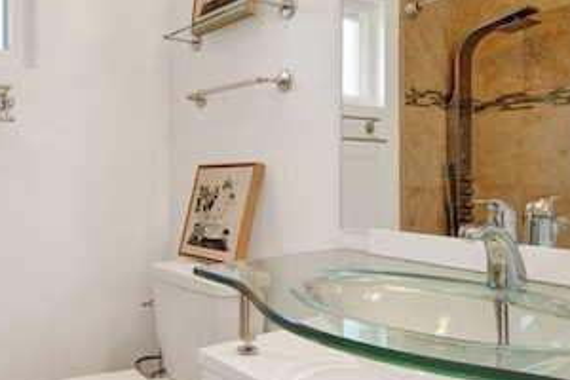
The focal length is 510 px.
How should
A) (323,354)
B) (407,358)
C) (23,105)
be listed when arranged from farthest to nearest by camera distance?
(23,105) → (323,354) → (407,358)

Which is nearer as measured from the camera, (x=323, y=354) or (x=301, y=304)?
(x=301, y=304)

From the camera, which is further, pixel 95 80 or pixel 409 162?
pixel 95 80

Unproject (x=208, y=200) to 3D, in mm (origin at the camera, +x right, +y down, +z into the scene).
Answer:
(-269, 35, 1704)

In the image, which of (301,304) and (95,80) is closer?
(301,304)

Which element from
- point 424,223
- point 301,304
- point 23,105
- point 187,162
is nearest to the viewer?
point 301,304

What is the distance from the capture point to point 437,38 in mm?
1216

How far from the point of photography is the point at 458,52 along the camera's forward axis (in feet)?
3.89

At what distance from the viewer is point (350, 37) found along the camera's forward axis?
1342mm

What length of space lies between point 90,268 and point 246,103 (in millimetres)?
802

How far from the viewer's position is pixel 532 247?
1.05 m

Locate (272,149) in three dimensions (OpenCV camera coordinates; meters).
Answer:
(-0.05, -0.12, 1.55)

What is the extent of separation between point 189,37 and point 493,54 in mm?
1080

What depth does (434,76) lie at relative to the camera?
4.02 ft

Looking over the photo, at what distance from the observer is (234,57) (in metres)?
1.66

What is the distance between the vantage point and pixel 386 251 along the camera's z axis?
4.14 ft

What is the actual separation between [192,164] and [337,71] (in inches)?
27.5

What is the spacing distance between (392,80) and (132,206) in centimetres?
104

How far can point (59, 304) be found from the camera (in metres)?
1.67

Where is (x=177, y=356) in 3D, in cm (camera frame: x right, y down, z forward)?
(-33, 50, 150)

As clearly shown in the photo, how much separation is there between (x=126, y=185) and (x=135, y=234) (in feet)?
0.62

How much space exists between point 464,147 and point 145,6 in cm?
130

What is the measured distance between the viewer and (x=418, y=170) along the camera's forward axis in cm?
124
